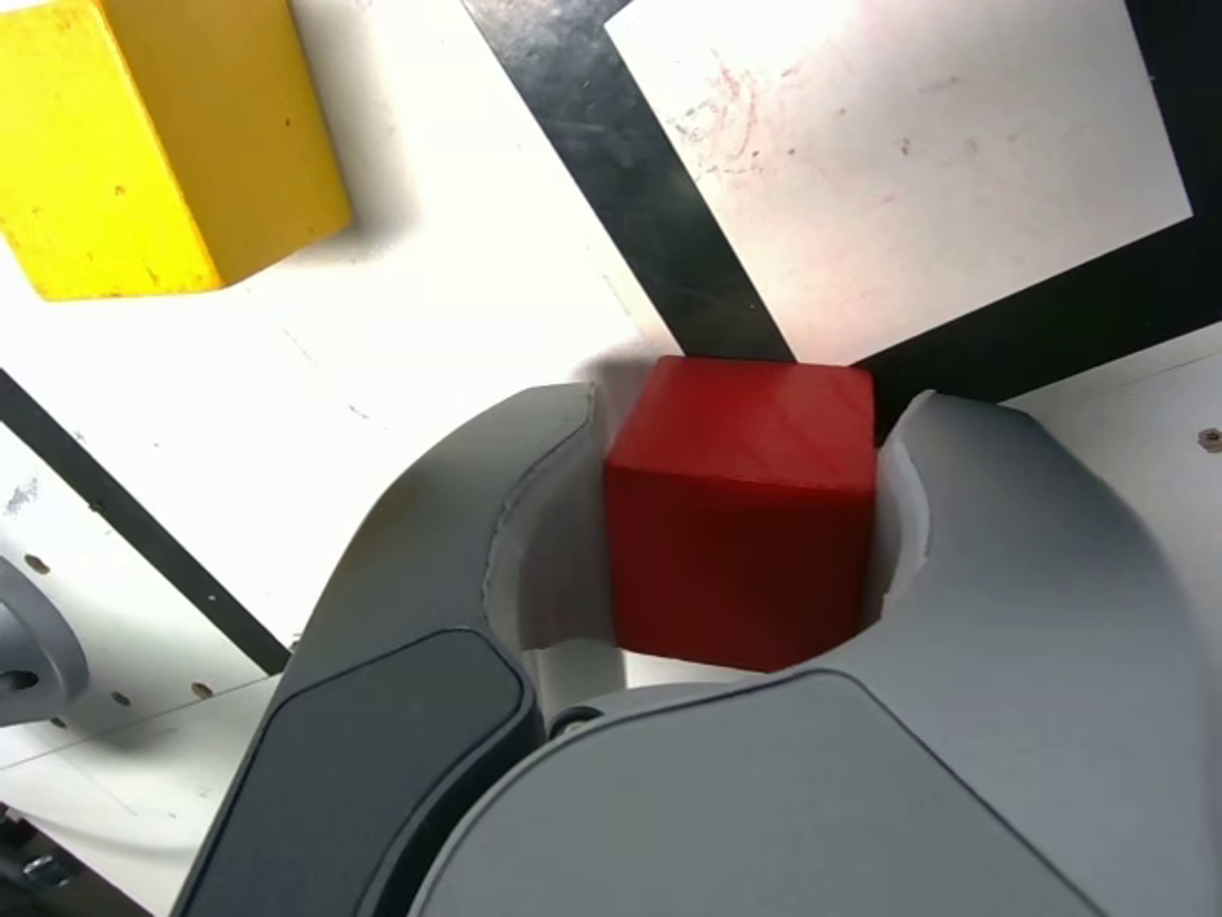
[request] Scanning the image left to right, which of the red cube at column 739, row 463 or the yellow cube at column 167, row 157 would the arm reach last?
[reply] the red cube
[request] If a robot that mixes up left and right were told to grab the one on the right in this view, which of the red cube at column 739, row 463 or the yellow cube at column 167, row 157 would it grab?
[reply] the yellow cube
